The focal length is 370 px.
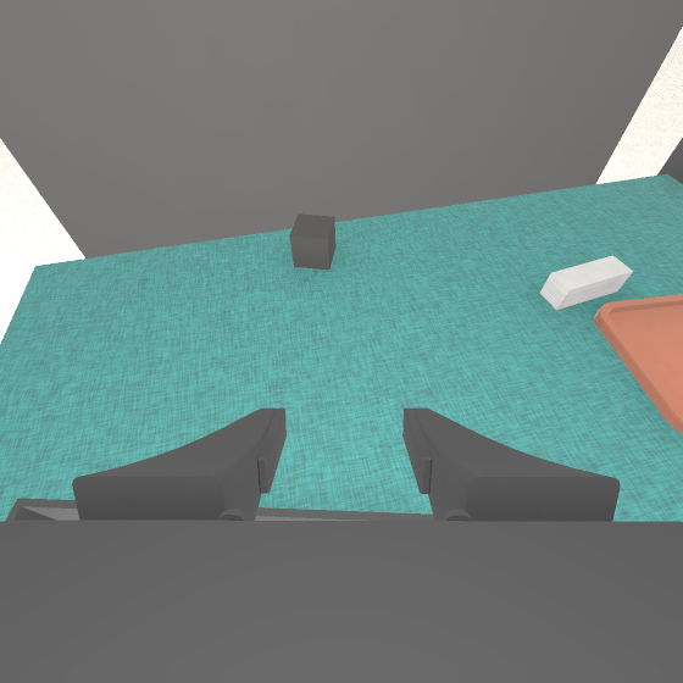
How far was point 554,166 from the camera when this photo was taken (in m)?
0.593

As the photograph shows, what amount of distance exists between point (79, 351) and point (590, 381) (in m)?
0.444

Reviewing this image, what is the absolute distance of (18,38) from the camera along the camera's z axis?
1.151 feet

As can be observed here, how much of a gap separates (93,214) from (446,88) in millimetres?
492

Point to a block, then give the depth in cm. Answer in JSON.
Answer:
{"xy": [312, 242], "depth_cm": 36.9}

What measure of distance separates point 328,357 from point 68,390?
21.9 centimetres

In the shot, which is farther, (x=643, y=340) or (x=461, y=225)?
(x=461, y=225)

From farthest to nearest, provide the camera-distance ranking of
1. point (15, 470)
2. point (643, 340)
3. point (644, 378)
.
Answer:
1. point (643, 340)
2. point (644, 378)
3. point (15, 470)

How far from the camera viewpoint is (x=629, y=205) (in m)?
0.459

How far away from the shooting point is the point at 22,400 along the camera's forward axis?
301 millimetres

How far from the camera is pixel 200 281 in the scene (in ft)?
1.270

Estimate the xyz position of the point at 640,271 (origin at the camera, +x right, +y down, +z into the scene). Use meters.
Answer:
(0.313, -0.073, 0.384)

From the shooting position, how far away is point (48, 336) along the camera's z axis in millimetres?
344

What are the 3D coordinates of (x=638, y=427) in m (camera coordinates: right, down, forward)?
(0.225, 0.065, 0.278)

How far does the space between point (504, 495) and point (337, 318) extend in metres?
0.296

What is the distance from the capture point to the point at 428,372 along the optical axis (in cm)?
31.1

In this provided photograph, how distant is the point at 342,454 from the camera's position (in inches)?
10.58
